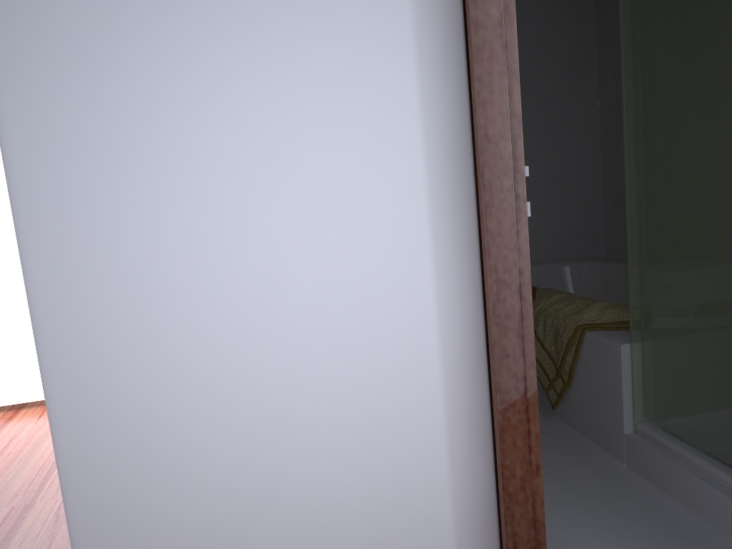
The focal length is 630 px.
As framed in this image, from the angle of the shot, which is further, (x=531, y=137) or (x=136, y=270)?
(x=531, y=137)

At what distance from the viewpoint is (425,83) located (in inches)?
41.8

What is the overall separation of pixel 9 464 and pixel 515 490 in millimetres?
2546

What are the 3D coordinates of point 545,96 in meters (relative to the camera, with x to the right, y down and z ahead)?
(1.10, -1.09, 3.90)

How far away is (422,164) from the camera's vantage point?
108cm

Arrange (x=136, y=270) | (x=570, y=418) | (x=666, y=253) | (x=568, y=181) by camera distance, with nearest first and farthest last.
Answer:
(x=136, y=270)
(x=666, y=253)
(x=570, y=418)
(x=568, y=181)

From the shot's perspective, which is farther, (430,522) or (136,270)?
(430,522)

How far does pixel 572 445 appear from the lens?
97.6 inches

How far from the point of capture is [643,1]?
6.43ft

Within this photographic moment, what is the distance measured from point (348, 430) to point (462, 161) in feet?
1.67

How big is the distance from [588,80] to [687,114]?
2.28m

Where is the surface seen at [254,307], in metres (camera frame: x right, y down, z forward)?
(-0.18, 0.06, 1.05)

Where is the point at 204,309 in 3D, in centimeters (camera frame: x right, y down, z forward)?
(-26, 6, 103)

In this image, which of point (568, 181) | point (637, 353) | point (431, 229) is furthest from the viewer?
point (568, 181)

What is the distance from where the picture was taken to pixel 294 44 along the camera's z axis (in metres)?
1.01

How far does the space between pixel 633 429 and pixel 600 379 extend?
21 cm

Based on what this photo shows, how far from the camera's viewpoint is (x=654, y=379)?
214 centimetres

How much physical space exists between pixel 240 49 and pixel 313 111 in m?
0.15

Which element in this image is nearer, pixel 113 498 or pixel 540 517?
pixel 113 498

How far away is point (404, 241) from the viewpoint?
1.09 metres

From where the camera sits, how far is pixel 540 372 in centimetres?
274

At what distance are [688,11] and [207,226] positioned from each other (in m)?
1.54

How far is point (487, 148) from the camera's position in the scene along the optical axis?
1.04 m
